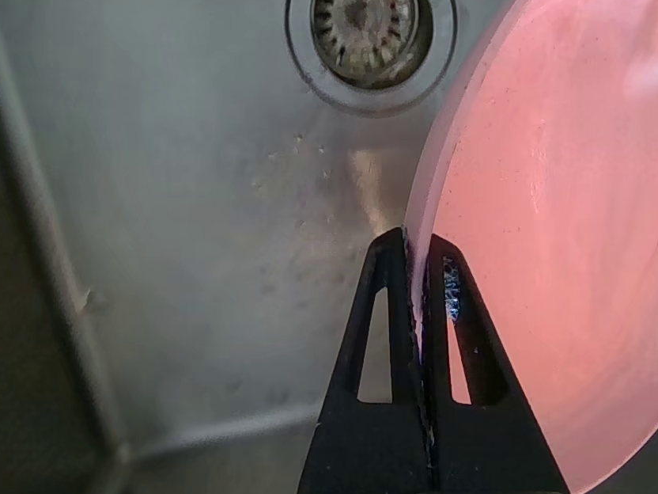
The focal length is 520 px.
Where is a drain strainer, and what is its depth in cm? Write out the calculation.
Position in the image: (368, 20)
Edge pixels: (313, 33), (414, 33)
Size in the image = 414 - 313 = 101 px
True size: about 7.0 cm
Depth = focal length * true size / size in the image = 520 * 7.0 / 101 = 36.0 cm
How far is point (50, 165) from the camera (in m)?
0.322
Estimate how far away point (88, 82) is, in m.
0.318
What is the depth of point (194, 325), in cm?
36.4
